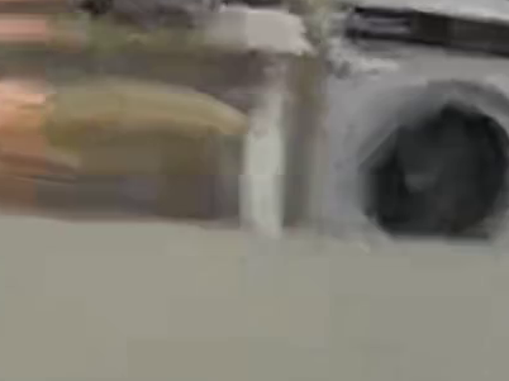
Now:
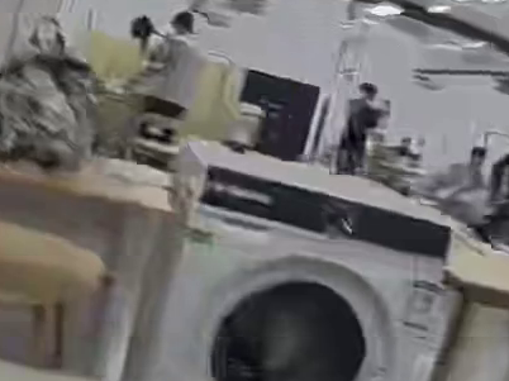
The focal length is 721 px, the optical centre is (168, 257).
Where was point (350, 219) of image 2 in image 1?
[486, 38]
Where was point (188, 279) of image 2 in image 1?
[334, 116]
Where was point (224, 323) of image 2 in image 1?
[375, 155]
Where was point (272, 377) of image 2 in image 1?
[426, 207]
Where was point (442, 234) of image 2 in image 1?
out of view
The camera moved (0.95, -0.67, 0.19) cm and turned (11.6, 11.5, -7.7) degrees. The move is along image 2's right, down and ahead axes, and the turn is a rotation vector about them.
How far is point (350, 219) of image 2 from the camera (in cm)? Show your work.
Same point in image 1: (486, 38)
Lens distortion: too large to triangulate
Depth by eye ≈ 148.6 cm
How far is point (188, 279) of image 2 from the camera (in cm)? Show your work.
Same point in image 1: (334, 116)
Lens distortion: small
Corrected for the turn = (334, 116) rotated by (-11.6, -11.5, 7.7) degrees = (192, 278)
Shift in x = 192 - 188 = 4 px, too small to triangulate
Depth by eye ≈ 150.0 cm
